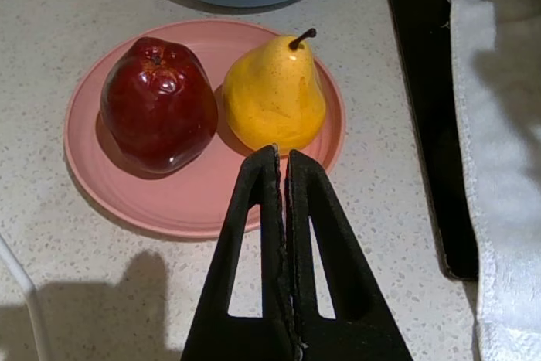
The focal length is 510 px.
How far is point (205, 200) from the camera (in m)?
0.35
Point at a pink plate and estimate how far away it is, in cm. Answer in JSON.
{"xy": [175, 204], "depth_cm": 35.2}
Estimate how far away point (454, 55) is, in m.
0.43
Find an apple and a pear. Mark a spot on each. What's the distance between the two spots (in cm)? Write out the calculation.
Apple: pixel (158, 100), depth ≈ 30.2 cm
Pear: pixel (272, 92), depth ≈ 32.0 cm
Offset in the image plane ≈ 7.0 cm
Depth offset = 32.0 - 30.2 = 1.8 cm
Total distance = √(offset in the image plane² + depth offset²) = √(7.0² + 1.8²) = 7.2 cm
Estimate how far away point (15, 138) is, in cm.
39.2
